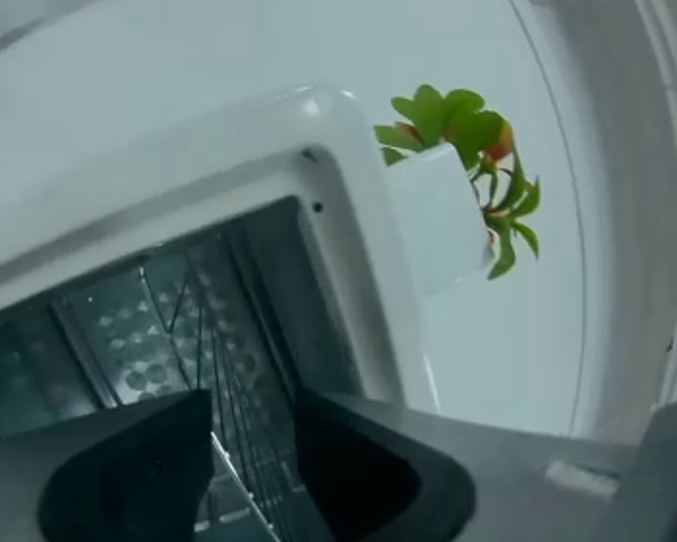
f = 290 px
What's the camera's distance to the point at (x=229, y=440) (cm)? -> 32.2 centimeters
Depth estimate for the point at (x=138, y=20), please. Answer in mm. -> 320 millimeters
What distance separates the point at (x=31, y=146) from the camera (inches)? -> 10.7 inches
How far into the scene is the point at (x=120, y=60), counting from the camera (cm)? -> 32.2 centimeters
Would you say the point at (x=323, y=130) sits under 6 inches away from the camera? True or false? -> true
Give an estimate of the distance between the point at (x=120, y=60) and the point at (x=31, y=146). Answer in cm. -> 21.3 centimeters
